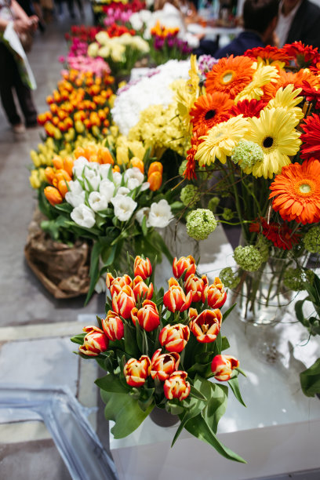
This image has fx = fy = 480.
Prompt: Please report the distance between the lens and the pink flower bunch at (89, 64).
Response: about 2.69 metres

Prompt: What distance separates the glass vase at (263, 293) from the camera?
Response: about 1.13 metres

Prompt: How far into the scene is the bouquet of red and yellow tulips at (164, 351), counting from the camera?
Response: about 0.83 metres

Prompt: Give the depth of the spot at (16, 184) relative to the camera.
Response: about 2.65 metres

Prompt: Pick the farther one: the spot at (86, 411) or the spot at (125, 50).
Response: the spot at (125, 50)

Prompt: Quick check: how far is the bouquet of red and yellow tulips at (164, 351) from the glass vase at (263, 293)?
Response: about 0.39 metres

